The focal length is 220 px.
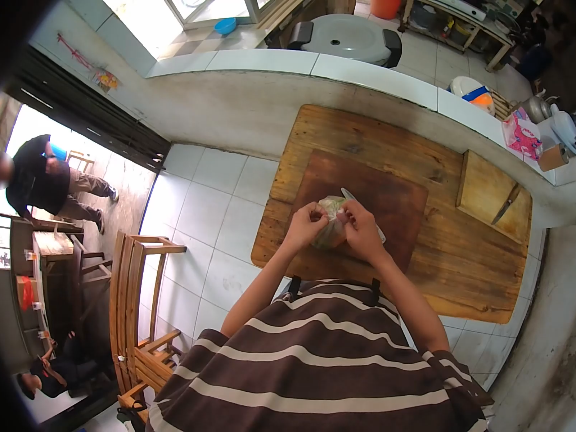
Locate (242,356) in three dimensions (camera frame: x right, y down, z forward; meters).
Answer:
(-0.068, 0.189, 0.254)

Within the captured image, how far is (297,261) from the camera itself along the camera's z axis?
0.683 meters

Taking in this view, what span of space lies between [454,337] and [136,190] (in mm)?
3268

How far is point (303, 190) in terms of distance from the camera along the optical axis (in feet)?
2.248

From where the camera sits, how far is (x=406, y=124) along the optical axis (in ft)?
2.122

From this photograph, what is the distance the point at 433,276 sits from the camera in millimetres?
602

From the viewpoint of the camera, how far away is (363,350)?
268 mm

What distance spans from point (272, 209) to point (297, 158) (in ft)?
0.614

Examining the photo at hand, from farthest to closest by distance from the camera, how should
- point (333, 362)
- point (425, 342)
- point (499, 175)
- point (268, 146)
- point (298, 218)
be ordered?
1. point (268, 146)
2. point (499, 175)
3. point (298, 218)
4. point (425, 342)
5. point (333, 362)

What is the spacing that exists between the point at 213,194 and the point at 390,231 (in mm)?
1381

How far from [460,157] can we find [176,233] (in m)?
1.941

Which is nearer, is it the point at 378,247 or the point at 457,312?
the point at 378,247

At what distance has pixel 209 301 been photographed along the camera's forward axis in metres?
1.532

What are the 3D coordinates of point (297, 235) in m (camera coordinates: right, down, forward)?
(0.020, 0.039, 0.448)

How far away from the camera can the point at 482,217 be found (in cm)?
55.4

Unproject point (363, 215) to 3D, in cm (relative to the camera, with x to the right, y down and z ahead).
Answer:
(14.9, -0.1, 42.5)

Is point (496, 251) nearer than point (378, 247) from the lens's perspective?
No

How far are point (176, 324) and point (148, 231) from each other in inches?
33.46

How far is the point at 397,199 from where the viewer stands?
2.092 ft

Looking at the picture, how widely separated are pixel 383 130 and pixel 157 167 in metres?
1.906

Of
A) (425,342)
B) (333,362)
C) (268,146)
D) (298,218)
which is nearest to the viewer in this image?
(333,362)

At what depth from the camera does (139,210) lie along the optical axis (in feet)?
6.221

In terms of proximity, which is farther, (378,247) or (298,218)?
(298,218)
